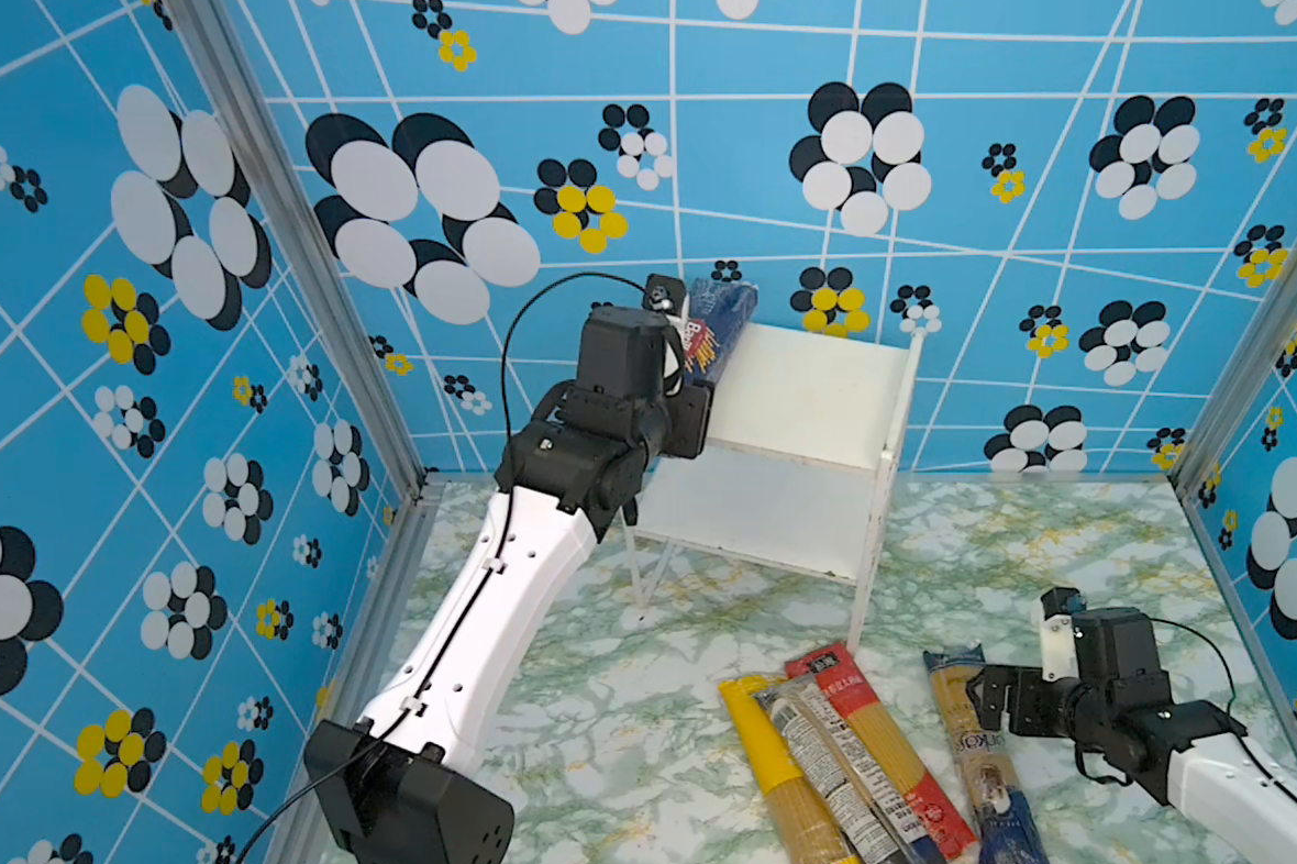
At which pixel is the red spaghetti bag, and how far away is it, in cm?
(829, 668), 98.4 cm
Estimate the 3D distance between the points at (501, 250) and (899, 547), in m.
0.648
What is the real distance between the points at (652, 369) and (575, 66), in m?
0.451
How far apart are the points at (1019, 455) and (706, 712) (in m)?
0.635
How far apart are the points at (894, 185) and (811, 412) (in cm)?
30.8
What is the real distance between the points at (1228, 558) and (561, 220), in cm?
101.9
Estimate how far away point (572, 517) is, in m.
0.523
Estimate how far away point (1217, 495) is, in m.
1.201
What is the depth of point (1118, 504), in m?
1.194
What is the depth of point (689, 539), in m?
0.936
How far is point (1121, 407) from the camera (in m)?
1.166
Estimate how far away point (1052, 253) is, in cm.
99.6
